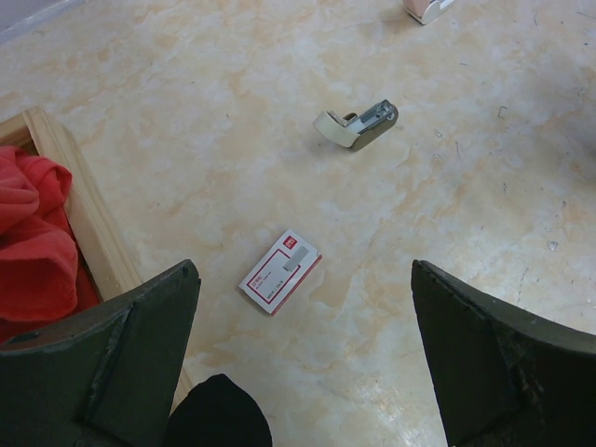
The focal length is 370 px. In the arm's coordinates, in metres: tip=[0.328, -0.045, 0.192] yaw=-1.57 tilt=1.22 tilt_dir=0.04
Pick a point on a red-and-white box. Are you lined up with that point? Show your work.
Red-and-white box: at (291, 260)
Where the gripper would land, going straight down: (327, 316)
Gap right in the picture ~ -0.030 m
Gap up in the picture ~ 0.046 m
Picture right, in the arm's axes = (cos(yaw), sin(yaw)) = (cos(-1.57), sin(-1.57)) = (0.001, -1.000)
Picture up, in the arm's axes = (-sin(yaw), cos(yaw)) = (1.000, 0.001)
Move = gap right * picture right + gap up * picture up = -0.030 * (0.001, -1.000) + 0.046 * (1.000, 0.001) = (0.046, 0.030) m
Target = tip + move = (0.328, -0.045) + (0.046, 0.030) = (0.374, -0.015) m
Length of the move = sqrt(0.046**2 + 0.030**2) = 0.055 m
Lined up (within 0.02 m)? 0.055 >= 0.02, so no
